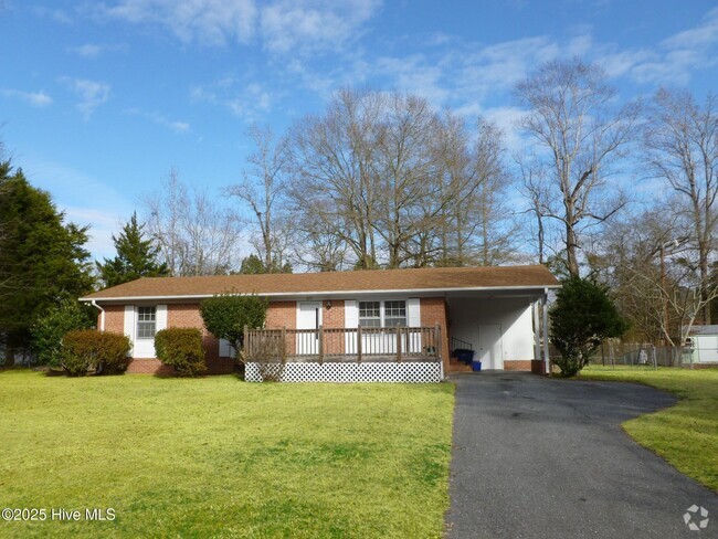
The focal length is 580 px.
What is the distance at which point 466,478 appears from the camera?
21.3 ft

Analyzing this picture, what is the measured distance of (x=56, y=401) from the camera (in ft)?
43.2

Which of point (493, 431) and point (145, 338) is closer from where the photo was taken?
point (493, 431)

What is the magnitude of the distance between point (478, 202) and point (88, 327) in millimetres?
22047

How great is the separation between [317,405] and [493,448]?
4.95m

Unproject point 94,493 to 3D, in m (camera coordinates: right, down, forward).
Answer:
(-2.65, 2.24, 5.81)

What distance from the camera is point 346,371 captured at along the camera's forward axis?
17.5m

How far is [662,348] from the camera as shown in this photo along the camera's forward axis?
33.4 m

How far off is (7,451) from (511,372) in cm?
1692

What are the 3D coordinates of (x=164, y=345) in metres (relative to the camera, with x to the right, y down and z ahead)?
(-6.26, 2.43, 18.61)

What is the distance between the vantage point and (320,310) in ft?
68.5

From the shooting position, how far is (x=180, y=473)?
6594mm

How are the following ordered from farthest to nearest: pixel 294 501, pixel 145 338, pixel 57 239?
1. pixel 57 239
2. pixel 145 338
3. pixel 294 501

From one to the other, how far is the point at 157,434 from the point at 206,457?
1.94 m

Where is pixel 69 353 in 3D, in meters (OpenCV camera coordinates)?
(-9.86, 2.87, 19.72)

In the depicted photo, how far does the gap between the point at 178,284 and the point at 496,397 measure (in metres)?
15.1

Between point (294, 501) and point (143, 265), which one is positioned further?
point (143, 265)

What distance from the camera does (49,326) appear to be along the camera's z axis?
21.8 metres

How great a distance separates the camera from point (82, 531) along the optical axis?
15.8 feet

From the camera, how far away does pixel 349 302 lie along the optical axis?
20.6 meters

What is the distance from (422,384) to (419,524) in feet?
37.3

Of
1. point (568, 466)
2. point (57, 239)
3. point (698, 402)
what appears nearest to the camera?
point (568, 466)

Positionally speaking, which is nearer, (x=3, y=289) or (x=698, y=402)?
(x=698, y=402)
